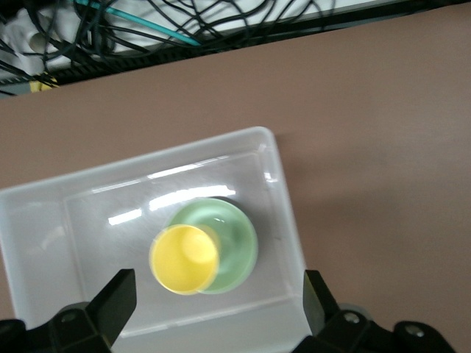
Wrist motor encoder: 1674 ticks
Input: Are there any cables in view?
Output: Yes, there are cables along the top of the photo.
Input: How big is the gap between the gripper tips and the mint-green bowl near (231, 239) (cm)? A rough figure will do.
Output: 24 cm
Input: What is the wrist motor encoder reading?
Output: 1674 ticks
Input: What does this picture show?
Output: A clear plastic bin holding a yellow cup and a light green bowl sits on a brown surface, with black gripper fingers at the bottom and a tangle of cables at the top.
